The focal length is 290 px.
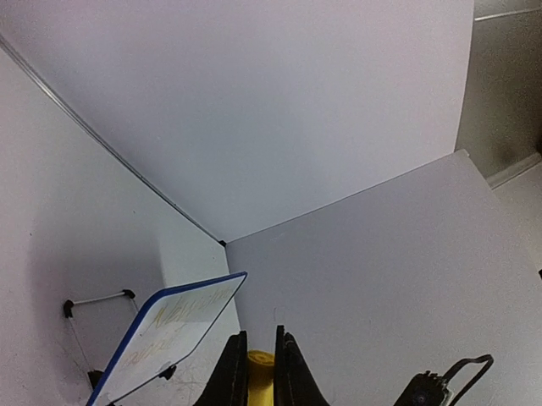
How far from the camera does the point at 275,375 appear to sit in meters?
0.07

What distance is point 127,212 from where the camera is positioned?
0.54 metres

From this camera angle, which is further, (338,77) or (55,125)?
(338,77)

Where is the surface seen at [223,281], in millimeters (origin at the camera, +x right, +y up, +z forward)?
(-56, -117, 389)

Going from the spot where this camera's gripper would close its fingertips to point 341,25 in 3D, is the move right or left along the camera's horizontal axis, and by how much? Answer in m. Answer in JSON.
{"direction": "right", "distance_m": 0.152}

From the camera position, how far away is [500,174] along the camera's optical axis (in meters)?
1.17

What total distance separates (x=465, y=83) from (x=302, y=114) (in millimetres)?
521

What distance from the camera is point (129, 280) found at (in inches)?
18.47

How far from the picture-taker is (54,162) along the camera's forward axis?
383 millimetres

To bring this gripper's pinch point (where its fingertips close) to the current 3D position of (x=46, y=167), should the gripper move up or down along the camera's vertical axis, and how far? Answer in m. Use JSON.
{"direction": "up", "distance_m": 0.099}

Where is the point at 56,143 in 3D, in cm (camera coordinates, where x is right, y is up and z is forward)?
(-35.4, 9.3, 39.8)

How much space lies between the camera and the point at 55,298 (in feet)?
0.98

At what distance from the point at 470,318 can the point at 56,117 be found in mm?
1130

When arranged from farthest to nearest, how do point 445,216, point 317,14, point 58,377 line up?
1. point 445,216
2. point 317,14
3. point 58,377

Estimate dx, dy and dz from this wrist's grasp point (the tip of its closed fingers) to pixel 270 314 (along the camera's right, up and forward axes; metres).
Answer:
(0.021, -0.317, 0.770)

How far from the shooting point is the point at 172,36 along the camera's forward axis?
17.12 inches

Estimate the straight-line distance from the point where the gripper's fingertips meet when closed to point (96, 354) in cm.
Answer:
37.2

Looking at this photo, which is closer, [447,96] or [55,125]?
[55,125]

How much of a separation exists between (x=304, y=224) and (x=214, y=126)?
1.713 feet

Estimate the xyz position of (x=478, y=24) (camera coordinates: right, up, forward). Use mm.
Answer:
(589, 478, 539)

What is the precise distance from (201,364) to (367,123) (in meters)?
0.72

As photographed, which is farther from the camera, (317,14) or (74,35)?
(317,14)

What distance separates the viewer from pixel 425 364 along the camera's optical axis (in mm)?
640

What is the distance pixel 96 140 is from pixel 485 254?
1126 mm

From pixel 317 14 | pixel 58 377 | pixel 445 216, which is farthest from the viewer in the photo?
pixel 445 216

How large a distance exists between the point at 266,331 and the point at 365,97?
28.66 inches

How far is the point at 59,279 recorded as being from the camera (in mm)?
319
